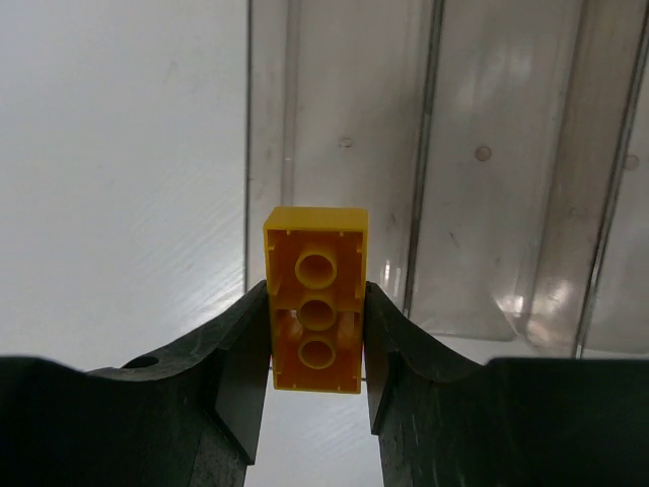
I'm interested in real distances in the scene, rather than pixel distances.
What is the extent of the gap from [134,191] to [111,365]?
0.128 meters

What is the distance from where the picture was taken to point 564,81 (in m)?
0.213

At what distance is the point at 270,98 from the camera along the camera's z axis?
0.232 metres

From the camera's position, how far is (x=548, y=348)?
0.802 ft

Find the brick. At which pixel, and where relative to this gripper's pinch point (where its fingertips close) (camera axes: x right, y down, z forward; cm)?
(315, 311), offset (0.0, 0.6, -1.0)

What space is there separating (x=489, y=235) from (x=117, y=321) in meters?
0.251

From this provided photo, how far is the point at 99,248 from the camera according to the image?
0.263m

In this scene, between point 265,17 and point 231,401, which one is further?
point 265,17

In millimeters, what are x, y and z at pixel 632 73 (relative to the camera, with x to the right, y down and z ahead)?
(158, -89, 209)

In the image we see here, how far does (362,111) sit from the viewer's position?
0.228 meters

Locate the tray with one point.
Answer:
(507, 152)

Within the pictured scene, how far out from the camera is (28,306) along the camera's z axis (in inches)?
10.96

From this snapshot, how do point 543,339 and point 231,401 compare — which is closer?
point 231,401

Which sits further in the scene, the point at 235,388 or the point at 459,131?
the point at 459,131

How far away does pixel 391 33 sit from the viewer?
21.8cm

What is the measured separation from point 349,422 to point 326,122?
0.645ft

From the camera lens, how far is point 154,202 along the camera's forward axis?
0.829 ft

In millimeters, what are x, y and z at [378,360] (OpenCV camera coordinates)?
(11, 29, 95)

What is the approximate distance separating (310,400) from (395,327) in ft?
0.634
